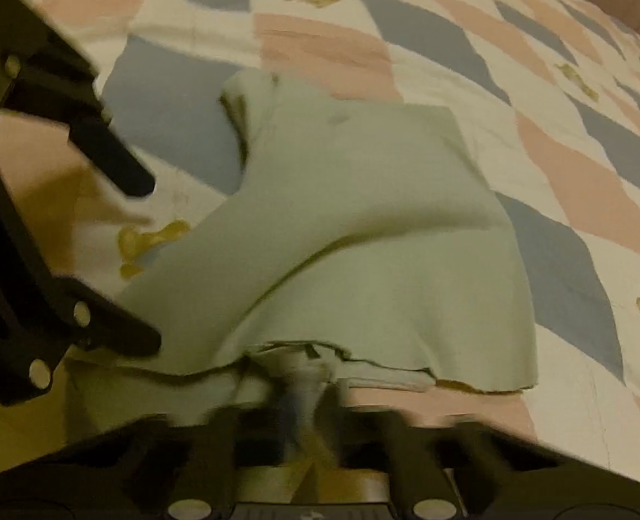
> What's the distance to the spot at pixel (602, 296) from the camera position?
10.1 in
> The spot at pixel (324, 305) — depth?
7.8 in
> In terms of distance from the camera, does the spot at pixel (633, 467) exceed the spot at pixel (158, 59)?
Nope
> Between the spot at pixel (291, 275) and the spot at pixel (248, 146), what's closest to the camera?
The spot at pixel (291, 275)
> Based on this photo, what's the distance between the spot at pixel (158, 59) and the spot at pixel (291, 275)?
8.9 in
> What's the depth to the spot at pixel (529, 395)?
7.9 in
